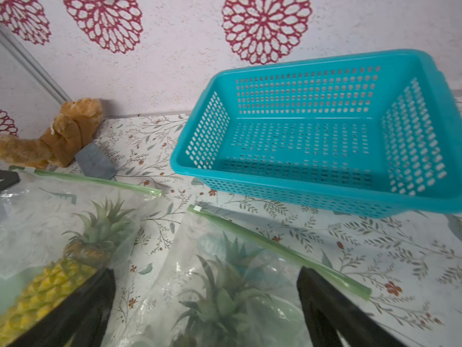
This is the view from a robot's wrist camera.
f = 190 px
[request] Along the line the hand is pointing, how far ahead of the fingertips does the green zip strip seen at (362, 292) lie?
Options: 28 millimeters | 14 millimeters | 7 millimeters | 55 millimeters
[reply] 55 millimeters
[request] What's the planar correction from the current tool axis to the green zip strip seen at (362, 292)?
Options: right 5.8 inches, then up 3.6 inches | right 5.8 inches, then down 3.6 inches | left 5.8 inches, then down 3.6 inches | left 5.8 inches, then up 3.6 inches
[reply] right 5.8 inches, then down 3.6 inches
